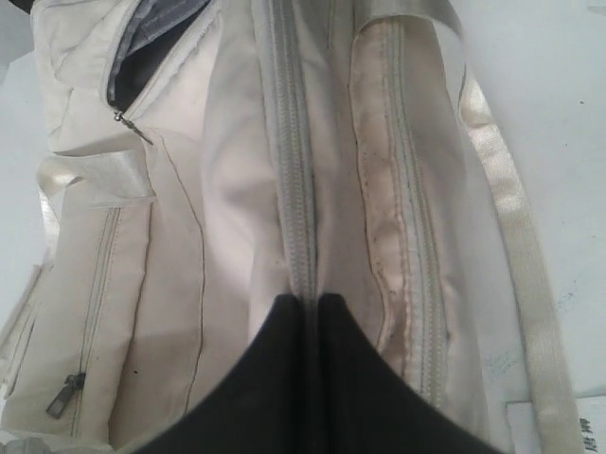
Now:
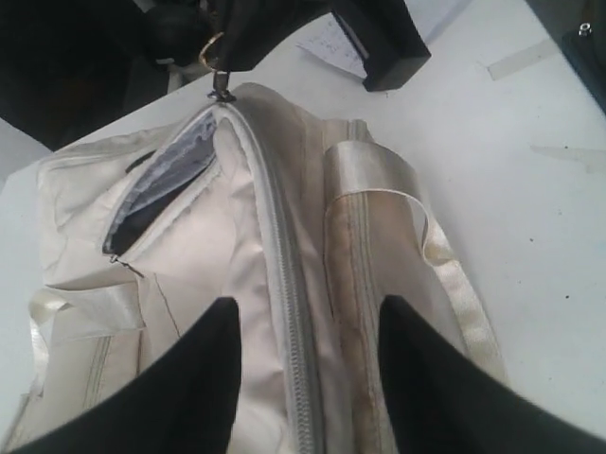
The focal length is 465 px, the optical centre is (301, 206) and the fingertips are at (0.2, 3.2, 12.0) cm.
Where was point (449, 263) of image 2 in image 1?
[486, 128]
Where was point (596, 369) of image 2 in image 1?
out of view
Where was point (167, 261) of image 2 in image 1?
[174, 116]
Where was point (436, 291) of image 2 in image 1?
[471, 160]
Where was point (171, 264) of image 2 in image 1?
[180, 119]
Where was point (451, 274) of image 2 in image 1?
[487, 141]
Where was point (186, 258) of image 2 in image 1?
[195, 112]
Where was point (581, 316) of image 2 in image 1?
out of view
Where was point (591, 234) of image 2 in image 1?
out of view
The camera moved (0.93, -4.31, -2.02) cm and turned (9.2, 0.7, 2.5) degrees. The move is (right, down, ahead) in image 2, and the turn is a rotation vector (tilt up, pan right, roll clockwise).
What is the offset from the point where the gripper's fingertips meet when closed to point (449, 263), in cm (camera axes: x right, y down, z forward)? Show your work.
In image 1: (486, 128)
Lens distortion: small
Without the rotation = (486, 128) rotated by (-9.2, -0.7, -2.5) degrees = (475, 196)
Disparity in y = 196 − 263 = -67 px
Pixels from centre = 196 − 206 = -10 px
Depth = (focal length × move down − pixels from centre × move ahead) / disparity = (465 × (-4.31) − (-10) × (-2.02)) / (-67) = (-2004.15 − 20.2) / (-67) = -2024.35 / (-67) = 30.2 cm
Right of the camera = (x − centre x) × depth / focal length = (449 − 301) × 30.2 / 465 = 9.6 cm
Down from the camera = (y − centre y) × depth / focal length = (263 − 206) × 30.2 / 465 = 3.7 cm
From the fingertips = (right, down, depth) − fingertips = (9.6, 3.7, 30.2) − (0.2, 3.2, 12.0) = (9.4, 0.5, 18.2) cm
If I closed now, would that point be between the fingertips? no
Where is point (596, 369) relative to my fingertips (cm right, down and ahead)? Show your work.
In image 1: out of view, so can't triangulate
Estimated depth ≈ 24.8 cm
Right of the camera ≈ 15.5 cm
Down from the camera ≈ 8.6 cm
From the fingertips = (right, down, depth) − fingertips = (15.5, 8.6, 24.8) − (0.2, 3.2, 12.0) = (15.3, 5.4, 12.8) cm
If I closed now, would that point be between the fingertips? no
